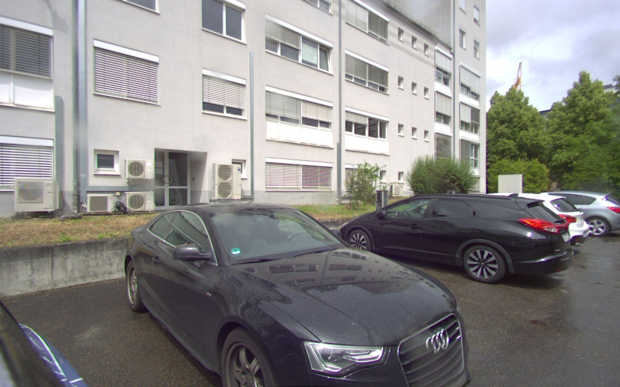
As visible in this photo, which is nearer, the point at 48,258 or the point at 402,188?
the point at 48,258

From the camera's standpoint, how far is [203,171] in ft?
40.8

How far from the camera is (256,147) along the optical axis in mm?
13644

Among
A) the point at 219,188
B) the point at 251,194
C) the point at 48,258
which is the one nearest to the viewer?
the point at 48,258

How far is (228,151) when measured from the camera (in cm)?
1278

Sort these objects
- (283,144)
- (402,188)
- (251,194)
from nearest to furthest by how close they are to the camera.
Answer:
(251,194) → (283,144) → (402,188)

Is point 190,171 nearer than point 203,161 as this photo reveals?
No

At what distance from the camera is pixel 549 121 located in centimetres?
4185

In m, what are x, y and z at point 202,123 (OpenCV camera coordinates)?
(-3.82, -2.53, 12.05)

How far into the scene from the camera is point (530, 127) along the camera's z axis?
1443 inches

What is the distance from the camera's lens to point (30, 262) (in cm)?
463

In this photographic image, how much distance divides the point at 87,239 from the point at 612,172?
1105 inches

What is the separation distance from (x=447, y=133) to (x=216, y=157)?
19.8 m

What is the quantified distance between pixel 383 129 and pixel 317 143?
249 inches

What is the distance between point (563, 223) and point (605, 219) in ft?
26.6

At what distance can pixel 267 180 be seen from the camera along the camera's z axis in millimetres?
14145

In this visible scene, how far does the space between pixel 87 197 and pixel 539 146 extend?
148 feet

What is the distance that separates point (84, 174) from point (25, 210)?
5.38 feet

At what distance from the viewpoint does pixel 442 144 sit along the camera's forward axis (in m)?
25.1

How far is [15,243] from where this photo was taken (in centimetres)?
494

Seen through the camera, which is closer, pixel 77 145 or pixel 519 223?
pixel 519 223

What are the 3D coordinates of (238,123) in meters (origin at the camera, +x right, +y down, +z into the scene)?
(-2.71, -2.71, 13.06)

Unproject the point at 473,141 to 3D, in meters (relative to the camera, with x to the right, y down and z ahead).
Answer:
(15.08, -4.42, 28.87)
